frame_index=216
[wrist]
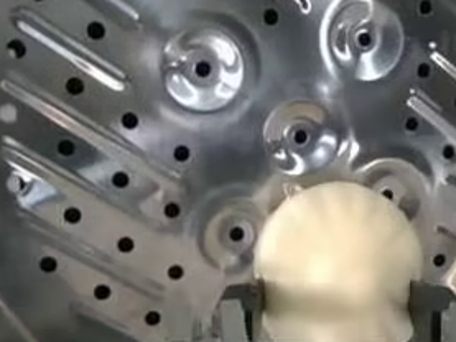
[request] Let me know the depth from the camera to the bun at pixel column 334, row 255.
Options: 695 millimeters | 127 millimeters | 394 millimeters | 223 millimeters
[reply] 223 millimeters
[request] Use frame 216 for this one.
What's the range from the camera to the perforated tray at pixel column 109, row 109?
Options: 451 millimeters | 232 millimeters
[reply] 232 millimeters
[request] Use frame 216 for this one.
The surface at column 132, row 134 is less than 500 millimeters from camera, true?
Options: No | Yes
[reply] Yes
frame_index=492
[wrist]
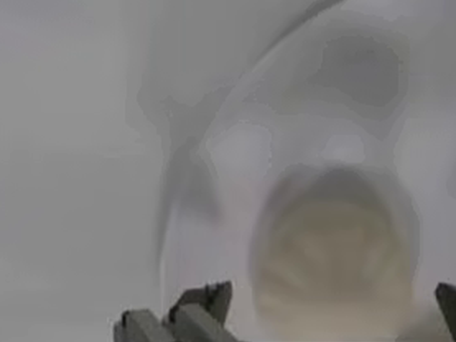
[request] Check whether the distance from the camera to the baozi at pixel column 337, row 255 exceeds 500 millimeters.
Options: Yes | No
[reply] No
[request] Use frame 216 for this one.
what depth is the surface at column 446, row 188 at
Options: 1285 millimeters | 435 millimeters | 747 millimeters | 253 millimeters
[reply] 253 millimeters
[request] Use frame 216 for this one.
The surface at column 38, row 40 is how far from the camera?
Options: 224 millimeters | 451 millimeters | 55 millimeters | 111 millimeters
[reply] 224 millimeters
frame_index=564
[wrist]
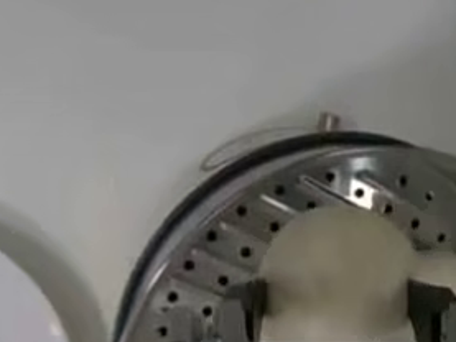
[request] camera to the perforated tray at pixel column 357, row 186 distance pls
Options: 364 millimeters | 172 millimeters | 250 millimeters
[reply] 364 millimeters
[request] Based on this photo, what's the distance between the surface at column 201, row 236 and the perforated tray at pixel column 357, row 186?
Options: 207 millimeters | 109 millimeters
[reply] 109 millimeters
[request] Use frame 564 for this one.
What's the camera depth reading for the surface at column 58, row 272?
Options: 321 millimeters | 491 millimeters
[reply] 491 millimeters
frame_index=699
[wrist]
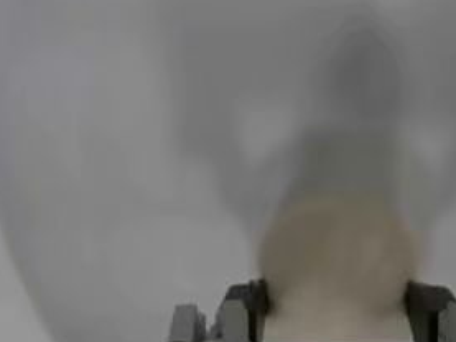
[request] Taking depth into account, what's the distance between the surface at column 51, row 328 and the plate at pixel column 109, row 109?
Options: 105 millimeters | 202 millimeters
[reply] 105 millimeters
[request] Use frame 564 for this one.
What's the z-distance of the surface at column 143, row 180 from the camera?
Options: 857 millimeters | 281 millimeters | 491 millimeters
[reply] 491 millimeters
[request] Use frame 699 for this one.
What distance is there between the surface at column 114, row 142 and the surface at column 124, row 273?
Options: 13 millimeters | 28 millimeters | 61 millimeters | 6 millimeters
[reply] 61 millimeters
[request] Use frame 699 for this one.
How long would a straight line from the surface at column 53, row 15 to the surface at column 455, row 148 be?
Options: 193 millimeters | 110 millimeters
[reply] 193 millimeters
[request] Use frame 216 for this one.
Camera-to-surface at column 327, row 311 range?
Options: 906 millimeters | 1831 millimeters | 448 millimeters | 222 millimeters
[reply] 222 millimeters
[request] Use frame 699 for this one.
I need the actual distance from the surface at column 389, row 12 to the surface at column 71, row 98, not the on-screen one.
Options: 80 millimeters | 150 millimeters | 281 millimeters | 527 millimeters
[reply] 150 millimeters
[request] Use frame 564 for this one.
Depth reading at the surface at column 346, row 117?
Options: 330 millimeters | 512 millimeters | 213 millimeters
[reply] 512 millimeters
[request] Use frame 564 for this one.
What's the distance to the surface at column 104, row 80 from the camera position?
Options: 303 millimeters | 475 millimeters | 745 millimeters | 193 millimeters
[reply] 475 millimeters
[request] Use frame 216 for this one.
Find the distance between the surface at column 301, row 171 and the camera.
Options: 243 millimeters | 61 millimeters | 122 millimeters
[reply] 243 millimeters
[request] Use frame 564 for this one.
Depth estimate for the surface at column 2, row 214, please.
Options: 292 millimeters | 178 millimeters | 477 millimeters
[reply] 477 millimeters
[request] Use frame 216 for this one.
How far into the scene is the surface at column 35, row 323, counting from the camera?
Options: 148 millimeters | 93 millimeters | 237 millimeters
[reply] 237 millimeters
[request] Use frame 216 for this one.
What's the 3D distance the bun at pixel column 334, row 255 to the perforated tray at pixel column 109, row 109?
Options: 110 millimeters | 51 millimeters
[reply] 110 millimeters
